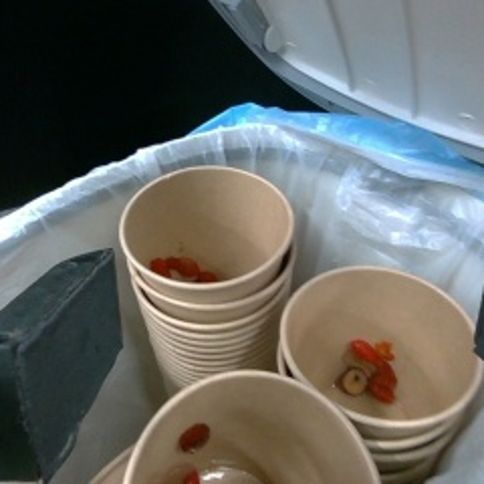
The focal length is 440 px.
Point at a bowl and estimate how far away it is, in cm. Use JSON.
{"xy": [275, 436], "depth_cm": 16.2}
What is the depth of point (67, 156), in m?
1.129
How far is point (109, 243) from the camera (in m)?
0.211
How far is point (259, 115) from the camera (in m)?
0.239
